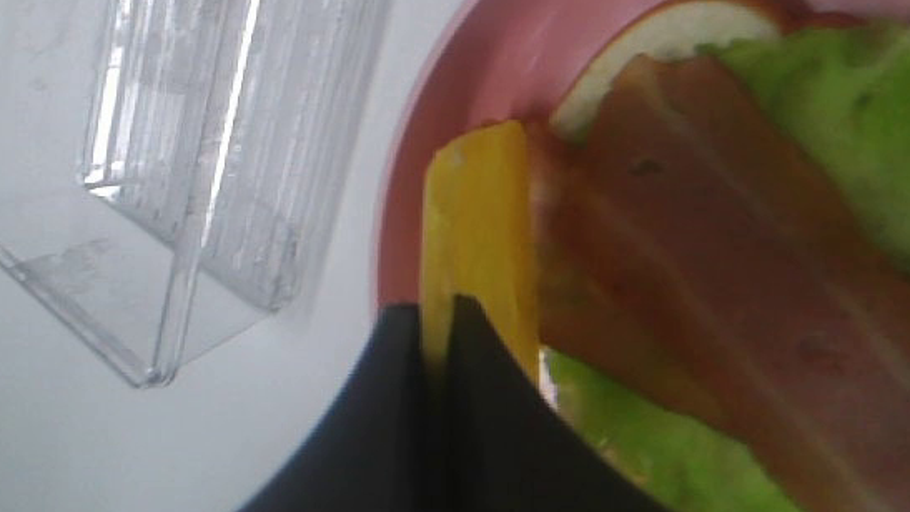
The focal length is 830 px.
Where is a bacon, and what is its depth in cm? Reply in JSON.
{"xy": [697, 216], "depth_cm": 16.4}
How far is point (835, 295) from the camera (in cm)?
15.1
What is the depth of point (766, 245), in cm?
15.7
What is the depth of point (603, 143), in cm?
17.6
